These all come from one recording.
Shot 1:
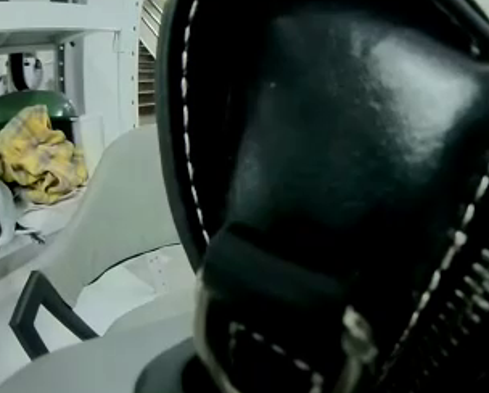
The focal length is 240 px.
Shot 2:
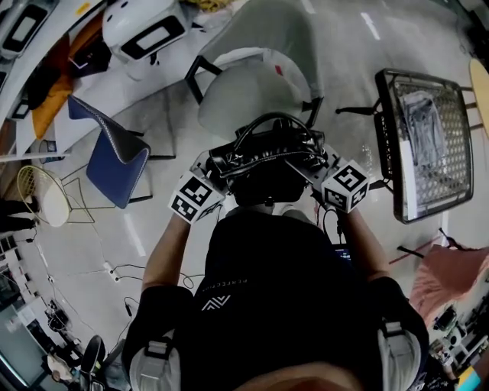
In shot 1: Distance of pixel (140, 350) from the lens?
Somewhere near 469 millimeters.
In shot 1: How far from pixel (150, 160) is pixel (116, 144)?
It's about 80 millimeters.
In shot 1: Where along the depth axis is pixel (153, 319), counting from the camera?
Roughly 539 millimeters from the viewpoint.
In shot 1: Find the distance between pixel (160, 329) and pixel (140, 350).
Around 60 millimeters, point to point.
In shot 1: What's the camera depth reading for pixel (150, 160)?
Depth: 551 millimeters.
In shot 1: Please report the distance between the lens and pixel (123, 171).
529 millimeters from the camera.
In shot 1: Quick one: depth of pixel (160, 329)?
Estimated at 515 millimeters.
